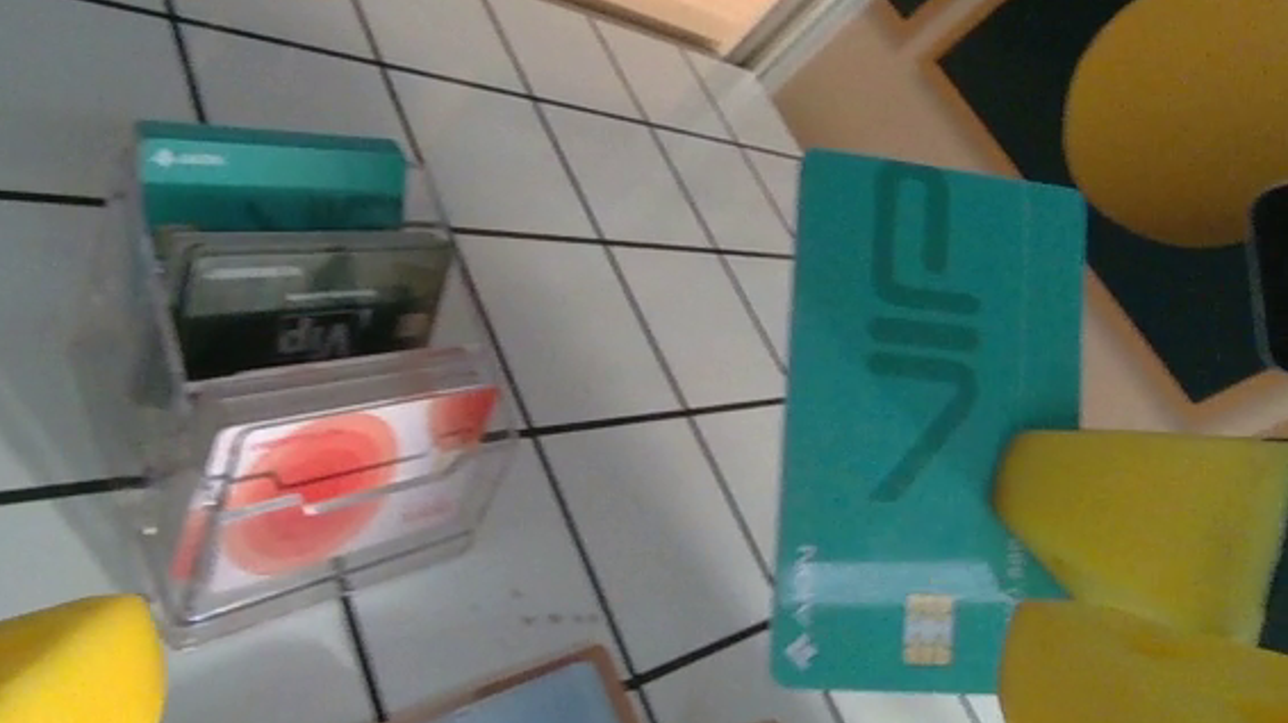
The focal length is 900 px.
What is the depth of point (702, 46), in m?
0.765
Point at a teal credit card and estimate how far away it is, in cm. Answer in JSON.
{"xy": [936, 305], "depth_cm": 14.7}
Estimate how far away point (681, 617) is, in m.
0.351
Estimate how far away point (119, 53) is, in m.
0.337
